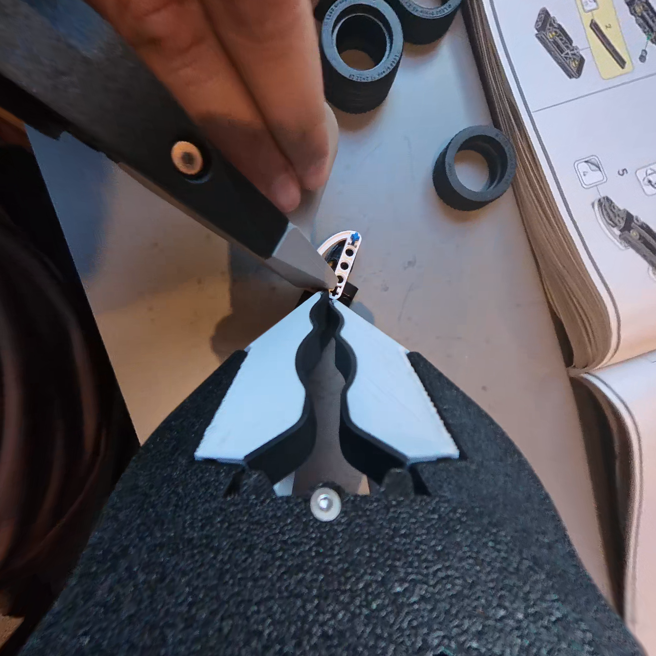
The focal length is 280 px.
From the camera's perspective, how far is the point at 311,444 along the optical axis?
0.075 meters

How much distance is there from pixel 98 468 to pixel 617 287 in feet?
1.271

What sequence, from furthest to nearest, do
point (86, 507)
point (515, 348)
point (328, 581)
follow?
point (86, 507), point (515, 348), point (328, 581)

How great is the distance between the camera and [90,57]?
0.139 feet

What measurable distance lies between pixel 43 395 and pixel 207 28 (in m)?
0.240

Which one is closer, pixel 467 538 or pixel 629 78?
pixel 467 538

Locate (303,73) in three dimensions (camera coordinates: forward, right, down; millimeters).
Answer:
(63, -6, -58)

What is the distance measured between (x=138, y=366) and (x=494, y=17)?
27.5cm

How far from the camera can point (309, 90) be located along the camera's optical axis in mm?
66

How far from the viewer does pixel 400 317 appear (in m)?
0.170

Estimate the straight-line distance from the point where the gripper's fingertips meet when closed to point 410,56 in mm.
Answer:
152

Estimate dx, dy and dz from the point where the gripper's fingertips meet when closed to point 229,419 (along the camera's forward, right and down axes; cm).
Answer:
(-8.1, -2.5, 3.8)

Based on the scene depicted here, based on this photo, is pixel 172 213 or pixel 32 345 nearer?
pixel 172 213

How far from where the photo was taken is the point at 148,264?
156mm

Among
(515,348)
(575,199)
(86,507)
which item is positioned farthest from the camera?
(86,507)

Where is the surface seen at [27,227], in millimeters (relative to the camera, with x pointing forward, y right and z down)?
(236, -258, -86)

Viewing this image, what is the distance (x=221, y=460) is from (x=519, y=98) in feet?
0.718

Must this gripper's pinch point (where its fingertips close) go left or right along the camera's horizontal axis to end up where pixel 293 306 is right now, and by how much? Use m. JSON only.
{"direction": "left", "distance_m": 0.020}

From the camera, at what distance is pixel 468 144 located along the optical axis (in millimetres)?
160

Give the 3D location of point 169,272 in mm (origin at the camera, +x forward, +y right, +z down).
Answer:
(158, -90, -32)

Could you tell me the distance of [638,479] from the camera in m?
0.158

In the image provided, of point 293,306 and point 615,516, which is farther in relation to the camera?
point 615,516

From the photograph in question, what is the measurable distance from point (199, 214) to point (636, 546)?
30.3 cm

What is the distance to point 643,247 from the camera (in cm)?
14.7

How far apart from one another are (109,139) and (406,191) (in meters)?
0.153

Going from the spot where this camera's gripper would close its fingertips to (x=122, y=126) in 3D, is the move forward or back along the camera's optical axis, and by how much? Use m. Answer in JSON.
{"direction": "back", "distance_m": 0.106}

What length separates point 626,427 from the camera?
0.153 metres
